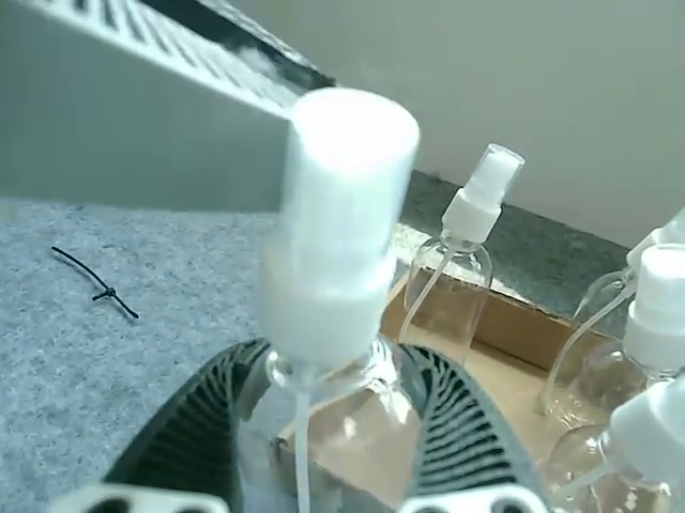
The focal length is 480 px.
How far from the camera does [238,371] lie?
10.7 centimetres

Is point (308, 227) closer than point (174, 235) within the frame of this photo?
Yes

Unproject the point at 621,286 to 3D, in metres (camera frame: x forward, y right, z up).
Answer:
(0.228, 0.125, -0.014)

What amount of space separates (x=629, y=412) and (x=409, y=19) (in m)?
0.426

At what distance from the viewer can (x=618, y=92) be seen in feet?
1.272

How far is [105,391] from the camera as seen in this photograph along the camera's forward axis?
0.266m

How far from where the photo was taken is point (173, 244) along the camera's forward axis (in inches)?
15.02

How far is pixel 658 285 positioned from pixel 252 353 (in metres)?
0.129

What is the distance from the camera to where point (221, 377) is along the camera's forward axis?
104 millimetres

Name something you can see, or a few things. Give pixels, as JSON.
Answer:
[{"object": "black cable tie", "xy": [111, 292]}]

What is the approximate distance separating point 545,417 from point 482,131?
0.287m

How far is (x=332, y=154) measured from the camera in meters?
0.078

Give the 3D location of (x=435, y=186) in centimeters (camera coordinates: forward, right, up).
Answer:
(50.2, 8.3, 7.4)

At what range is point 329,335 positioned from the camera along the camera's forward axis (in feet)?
0.309

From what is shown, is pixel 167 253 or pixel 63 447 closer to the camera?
pixel 63 447

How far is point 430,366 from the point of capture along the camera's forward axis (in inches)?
4.22

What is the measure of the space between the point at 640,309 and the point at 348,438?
122mm

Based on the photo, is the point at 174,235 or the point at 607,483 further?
the point at 174,235
